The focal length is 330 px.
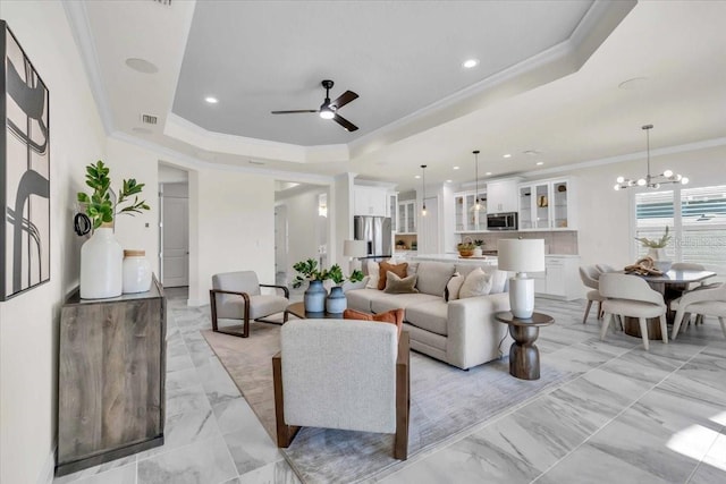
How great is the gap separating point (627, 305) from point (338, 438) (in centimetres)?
367

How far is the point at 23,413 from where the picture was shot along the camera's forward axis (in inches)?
53.2

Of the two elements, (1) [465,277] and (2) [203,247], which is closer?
(1) [465,277]

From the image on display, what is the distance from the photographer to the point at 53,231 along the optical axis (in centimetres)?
180

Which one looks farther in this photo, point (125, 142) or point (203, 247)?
point (203, 247)

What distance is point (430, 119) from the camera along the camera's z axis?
4285mm

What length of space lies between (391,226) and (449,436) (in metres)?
6.26

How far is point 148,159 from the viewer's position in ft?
16.1

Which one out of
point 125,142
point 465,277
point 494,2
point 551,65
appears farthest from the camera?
point 125,142

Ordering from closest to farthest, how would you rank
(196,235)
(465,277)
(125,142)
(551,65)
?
(551,65) < (465,277) < (125,142) < (196,235)

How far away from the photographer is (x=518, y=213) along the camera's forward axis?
7320mm

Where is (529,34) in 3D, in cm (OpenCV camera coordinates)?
(137, -172, 277)

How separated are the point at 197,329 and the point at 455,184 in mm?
6833

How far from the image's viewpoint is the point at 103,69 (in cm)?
277

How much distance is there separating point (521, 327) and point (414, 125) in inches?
114

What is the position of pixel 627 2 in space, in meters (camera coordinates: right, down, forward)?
(1.72, -1.56, 2.17)

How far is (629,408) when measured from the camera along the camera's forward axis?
7.98 ft

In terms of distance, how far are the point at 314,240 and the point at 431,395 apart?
6.59 m

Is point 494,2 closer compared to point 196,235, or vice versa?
point 494,2

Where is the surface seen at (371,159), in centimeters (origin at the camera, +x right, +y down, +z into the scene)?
(15, -147, 592)

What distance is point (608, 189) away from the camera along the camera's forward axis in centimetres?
632

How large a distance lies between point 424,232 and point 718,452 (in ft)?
24.1

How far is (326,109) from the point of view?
3473 millimetres
